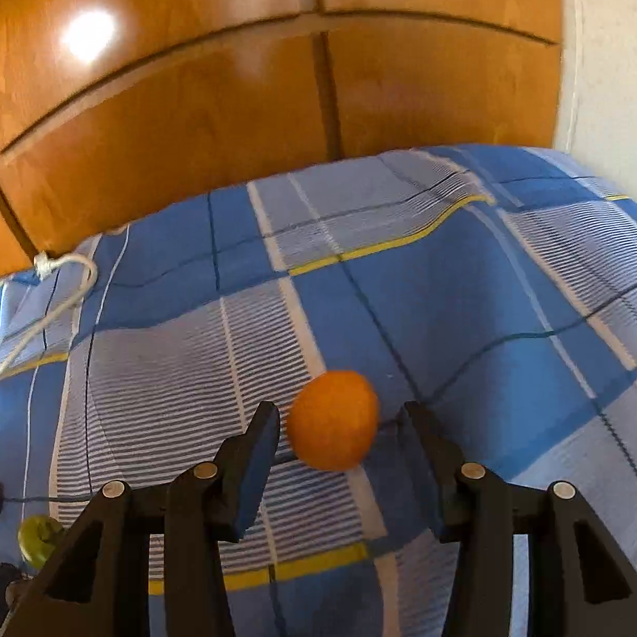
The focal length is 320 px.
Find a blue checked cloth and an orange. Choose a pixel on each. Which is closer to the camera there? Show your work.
Blue checked cloth: pixel (500, 287), depth: about 14.5 cm
Orange: pixel (332, 421), depth: about 10.4 cm
Comparison: 10.4 < 14.5
Closer to the camera: orange
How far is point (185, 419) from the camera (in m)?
0.14
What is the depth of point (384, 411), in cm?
13.0
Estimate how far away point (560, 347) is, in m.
0.14
